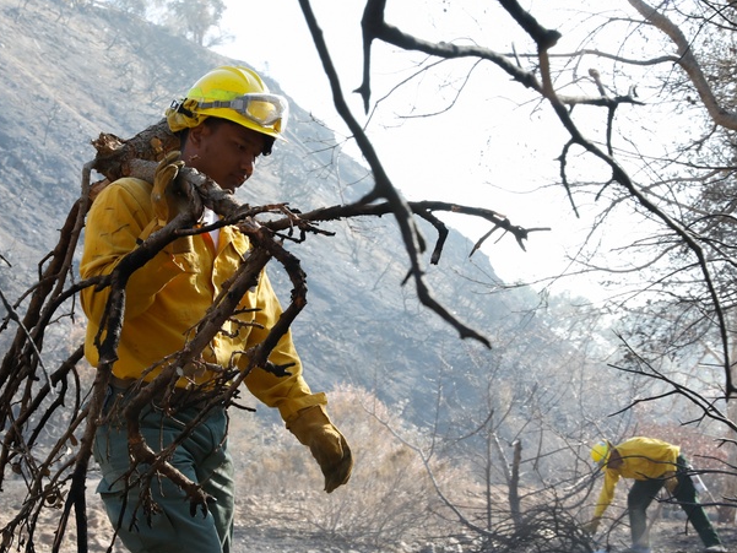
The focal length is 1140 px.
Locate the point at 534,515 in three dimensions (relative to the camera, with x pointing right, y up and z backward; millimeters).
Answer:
(1816, -2633, -12605)

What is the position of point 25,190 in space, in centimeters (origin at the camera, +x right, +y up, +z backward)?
(-1257, 316, -4102)

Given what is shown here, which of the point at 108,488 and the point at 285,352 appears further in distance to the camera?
the point at 285,352

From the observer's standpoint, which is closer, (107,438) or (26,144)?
(107,438)

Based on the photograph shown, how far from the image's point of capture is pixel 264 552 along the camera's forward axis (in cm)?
1205

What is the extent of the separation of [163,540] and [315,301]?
46.0 meters

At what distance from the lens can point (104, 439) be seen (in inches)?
117

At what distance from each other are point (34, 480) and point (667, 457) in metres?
10.3

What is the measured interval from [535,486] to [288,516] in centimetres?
1658

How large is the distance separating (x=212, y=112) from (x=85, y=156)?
4293 cm

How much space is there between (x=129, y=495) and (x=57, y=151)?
142ft

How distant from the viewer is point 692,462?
72.7ft

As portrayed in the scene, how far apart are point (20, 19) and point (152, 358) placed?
5544 cm

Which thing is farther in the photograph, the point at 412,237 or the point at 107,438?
the point at 107,438

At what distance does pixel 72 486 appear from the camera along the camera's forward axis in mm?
1969

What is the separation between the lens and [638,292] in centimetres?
710

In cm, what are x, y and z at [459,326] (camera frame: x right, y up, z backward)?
(8, -4, -97)

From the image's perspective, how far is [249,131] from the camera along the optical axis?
3.13 meters

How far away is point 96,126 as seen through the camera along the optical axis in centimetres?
4882

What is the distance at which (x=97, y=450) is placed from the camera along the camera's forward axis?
3.03m

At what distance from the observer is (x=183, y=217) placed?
2446mm

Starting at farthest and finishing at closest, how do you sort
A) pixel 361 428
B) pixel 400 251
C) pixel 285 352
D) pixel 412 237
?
1. pixel 400 251
2. pixel 361 428
3. pixel 285 352
4. pixel 412 237

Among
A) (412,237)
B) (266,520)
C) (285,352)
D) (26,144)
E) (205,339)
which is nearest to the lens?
(412,237)
